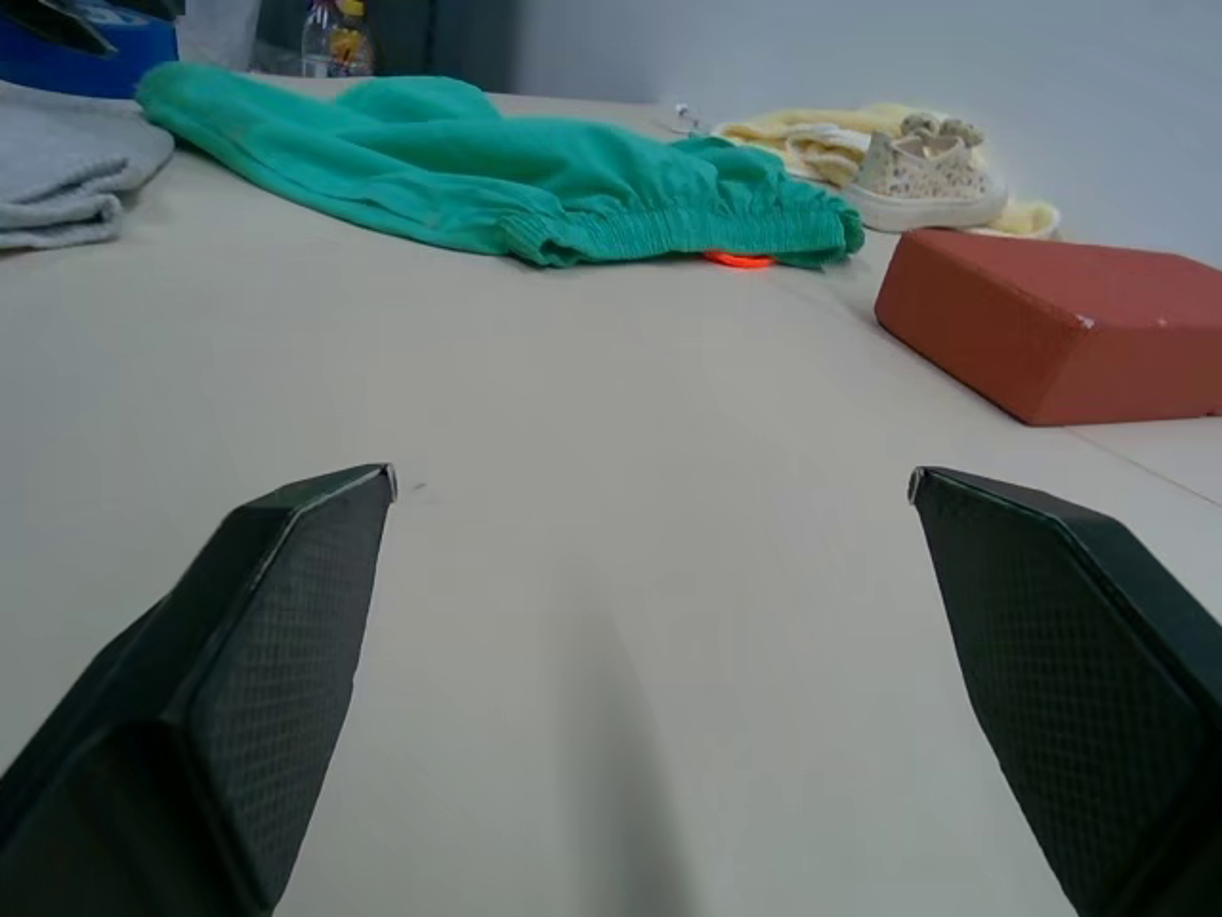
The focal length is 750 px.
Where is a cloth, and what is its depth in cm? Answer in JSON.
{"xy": [413, 157], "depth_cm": 43.8}
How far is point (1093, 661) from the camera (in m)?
0.064
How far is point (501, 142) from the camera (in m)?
0.423
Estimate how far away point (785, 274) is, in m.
0.471
